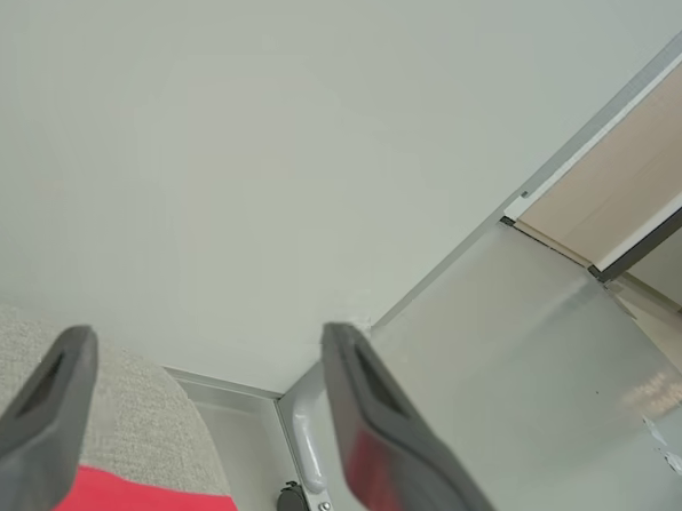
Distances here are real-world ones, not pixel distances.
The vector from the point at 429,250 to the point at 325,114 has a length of 25.4 cm.
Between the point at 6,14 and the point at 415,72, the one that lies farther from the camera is the point at 415,72.
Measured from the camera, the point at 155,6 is 43.7 cm away.
